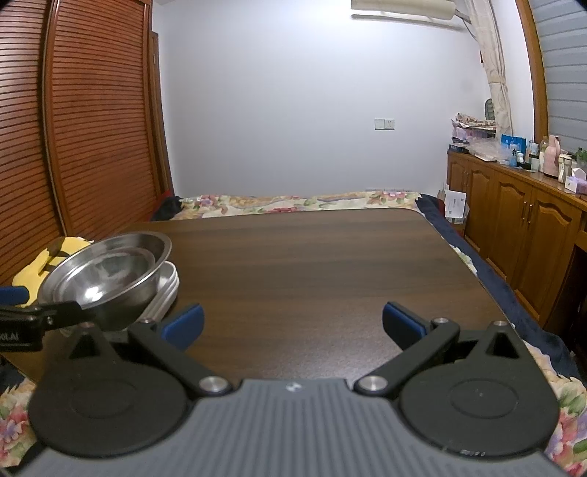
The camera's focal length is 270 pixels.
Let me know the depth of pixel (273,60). approx. 188 cm
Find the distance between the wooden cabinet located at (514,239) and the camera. approx. 116 cm
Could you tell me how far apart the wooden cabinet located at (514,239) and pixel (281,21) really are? approx. 233 cm
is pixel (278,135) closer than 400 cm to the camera yes
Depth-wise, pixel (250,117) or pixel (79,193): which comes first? pixel (79,193)
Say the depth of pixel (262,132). approx. 214 cm
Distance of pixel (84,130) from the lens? approx. 80 cm
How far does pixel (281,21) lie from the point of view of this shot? approx. 172 cm
